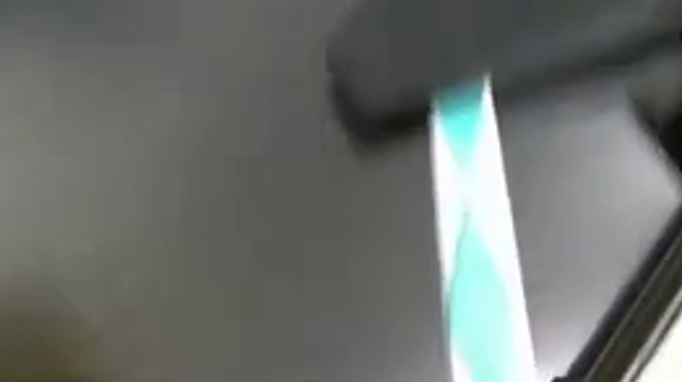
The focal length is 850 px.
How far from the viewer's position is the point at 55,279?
0.935 ft

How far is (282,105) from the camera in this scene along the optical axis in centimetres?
33.1

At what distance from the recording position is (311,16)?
333 millimetres

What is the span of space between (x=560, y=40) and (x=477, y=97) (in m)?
0.014

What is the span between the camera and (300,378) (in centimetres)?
36.1

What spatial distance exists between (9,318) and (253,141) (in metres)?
0.109

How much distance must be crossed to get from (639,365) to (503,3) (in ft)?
1.418

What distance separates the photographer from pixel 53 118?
276 mm

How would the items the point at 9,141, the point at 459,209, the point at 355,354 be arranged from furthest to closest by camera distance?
1. the point at 355,354
2. the point at 9,141
3. the point at 459,209

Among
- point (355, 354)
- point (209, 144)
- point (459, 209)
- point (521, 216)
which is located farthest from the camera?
point (521, 216)

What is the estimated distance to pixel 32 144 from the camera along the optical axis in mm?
273

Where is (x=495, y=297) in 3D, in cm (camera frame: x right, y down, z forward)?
(2.0, 1.4, 10.8)

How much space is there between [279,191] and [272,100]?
0.035 metres

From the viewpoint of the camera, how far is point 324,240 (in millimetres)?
356

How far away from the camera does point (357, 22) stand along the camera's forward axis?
0.130 metres

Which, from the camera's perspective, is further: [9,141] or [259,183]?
[259,183]

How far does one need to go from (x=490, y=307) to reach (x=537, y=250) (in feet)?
1.159

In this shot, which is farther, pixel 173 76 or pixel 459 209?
pixel 173 76

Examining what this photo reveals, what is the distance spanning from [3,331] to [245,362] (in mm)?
100

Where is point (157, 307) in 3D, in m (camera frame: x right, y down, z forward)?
(-0.068, 0.043, 0.311)

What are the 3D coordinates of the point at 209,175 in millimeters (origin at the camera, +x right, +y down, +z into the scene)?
(-48, -5, 316)

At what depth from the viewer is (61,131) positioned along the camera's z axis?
279 millimetres
